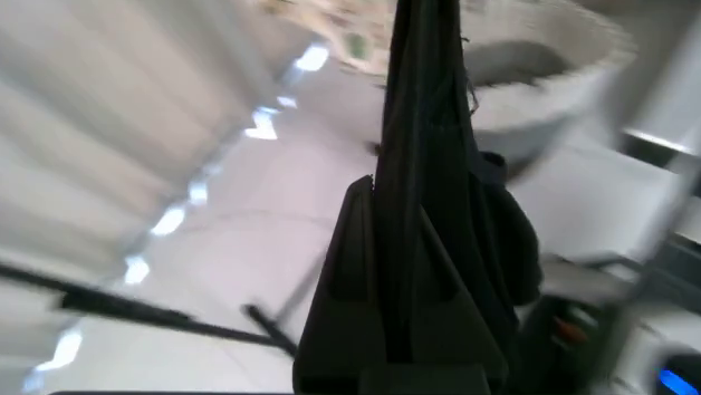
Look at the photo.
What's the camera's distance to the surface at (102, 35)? 97.9 cm.
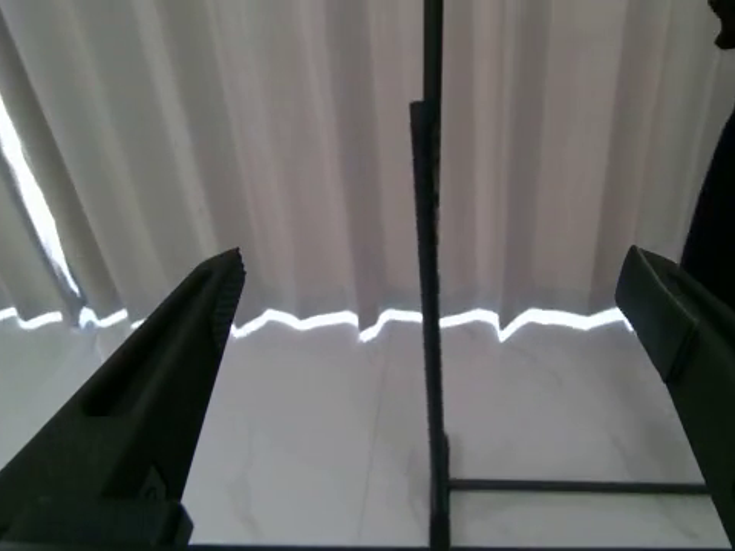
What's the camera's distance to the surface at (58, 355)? 142.8 cm.
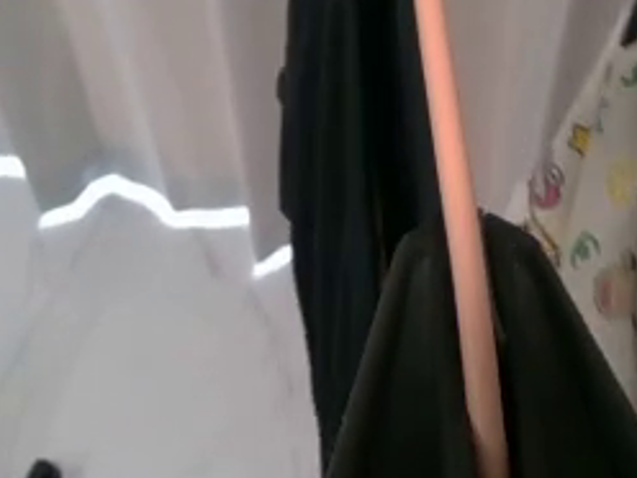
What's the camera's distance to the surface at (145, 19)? 119.5 cm.
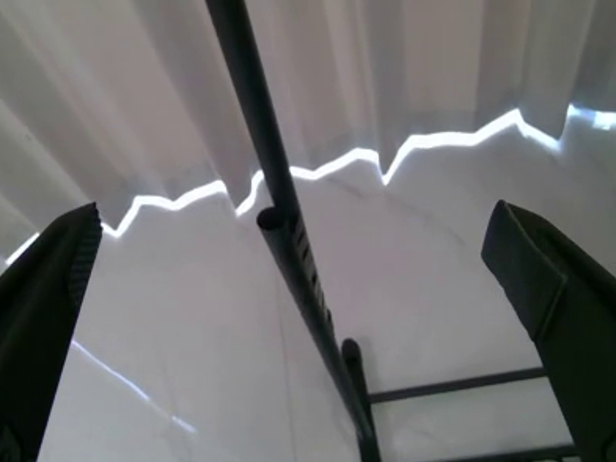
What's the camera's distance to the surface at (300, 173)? 139.2 cm.
